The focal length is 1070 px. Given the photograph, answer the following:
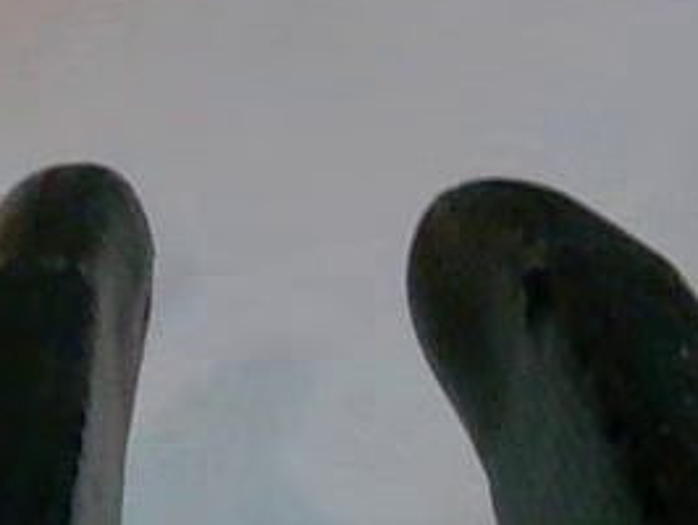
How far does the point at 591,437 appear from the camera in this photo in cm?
7.1

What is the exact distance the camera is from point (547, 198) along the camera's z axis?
90 millimetres

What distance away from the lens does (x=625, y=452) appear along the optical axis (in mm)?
68

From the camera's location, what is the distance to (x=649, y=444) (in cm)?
6.7

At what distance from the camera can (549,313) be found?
0.256 feet

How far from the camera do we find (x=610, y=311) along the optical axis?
76mm

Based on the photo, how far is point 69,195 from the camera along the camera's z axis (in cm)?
8.9

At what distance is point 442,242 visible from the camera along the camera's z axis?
98 millimetres

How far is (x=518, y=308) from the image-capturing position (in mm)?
82
